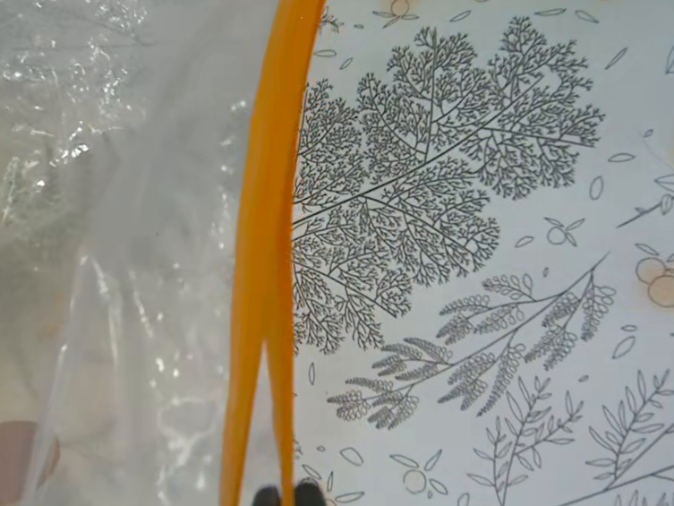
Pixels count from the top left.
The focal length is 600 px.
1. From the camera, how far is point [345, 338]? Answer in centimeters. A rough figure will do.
24 cm
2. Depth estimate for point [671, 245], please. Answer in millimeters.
211 mm
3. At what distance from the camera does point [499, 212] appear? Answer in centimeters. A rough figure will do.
22 cm
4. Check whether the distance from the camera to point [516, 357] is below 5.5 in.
No
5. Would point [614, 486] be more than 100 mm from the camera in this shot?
Yes
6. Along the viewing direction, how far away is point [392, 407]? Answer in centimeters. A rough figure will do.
23 cm
